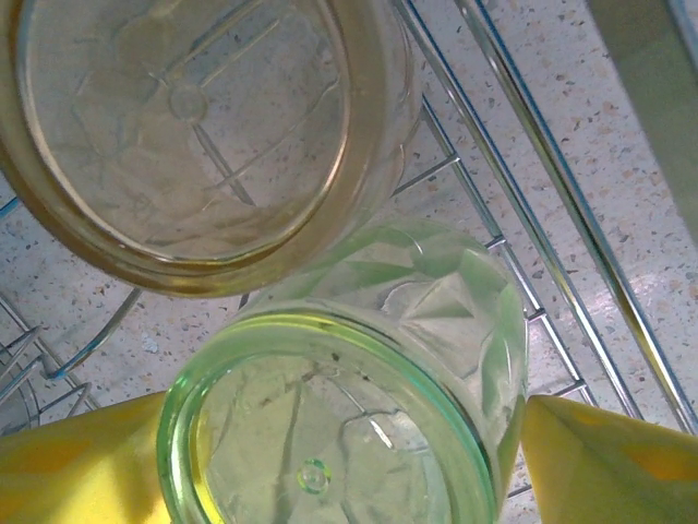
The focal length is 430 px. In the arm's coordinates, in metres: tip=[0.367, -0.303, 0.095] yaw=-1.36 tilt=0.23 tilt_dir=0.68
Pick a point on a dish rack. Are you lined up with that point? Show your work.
Dish rack: pixel (27, 357)
Where the gripper would land: (354, 417)
Error right in the image ≈ -0.172 m
Error up in the image ≈ -0.042 m (measured parallel to the ground, though from here the point appears above the landing spot)
Image right, in the arm's axes = (cos(yaw), sin(yaw)) = (cos(-1.36), sin(-1.36)) = (0.209, -0.978)
Image up, in the arm's axes = (-sin(yaw), cos(yaw)) = (0.978, 0.209)
Move = error right · image right + error up · image up = -0.172 · (0.209, -0.978) + (-0.042) · (0.978, 0.209) = (-0.077, 0.159) m
Goal = tip + move = (0.367, -0.303) + (-0.077, 0.159) = (0.290, -0.144) m
Length of the move = √((-0.077)² + 0.159²) = 0.177 m
Lined up (within 0.02 m)? 0.177 ≥ 0.02, so no
